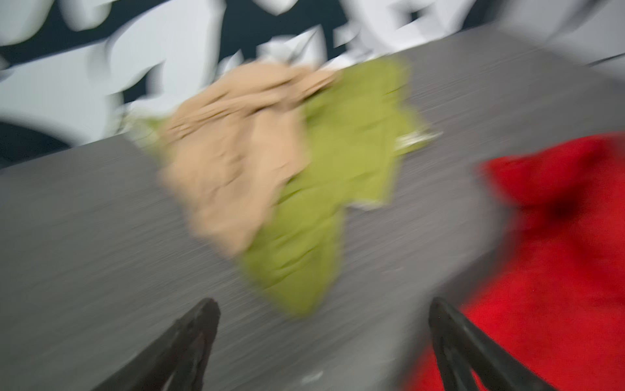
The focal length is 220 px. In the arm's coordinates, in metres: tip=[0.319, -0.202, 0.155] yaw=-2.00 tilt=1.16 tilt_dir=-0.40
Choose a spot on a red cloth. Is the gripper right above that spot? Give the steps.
Red cloth: pixel (550, 310)
Where the gripper would land: (328, 349)
Offset right in the picture ≈ 0.197 m
Offset up in the picture ≈ 0.022 m
Picture right, in the arm's axes = (cos(yaw), sin(yaw)) = (cos(-2.00), sin(-2.00)) = (-0.416, -0.909)
Picture up, in the arm's axes = (-sin(yaw), cos(yaw)) = (0.909, -0.416)
Move = offset right × picture right + offset up × picture up = 0.197 × (-0.416, -0.909) + 0.022 × (0.909, -0.416) = (-0.062, -0.188) m
New position = tip + move = (0.319, -0.202) + (-0.062, -0.188) = (0.257, -0.390) m
Length of the move = √((-0.062)² + (-0.188)²) = 0.198 m
Lined up (within 0.02 m)? 0.198 ≥ 0.02, so no
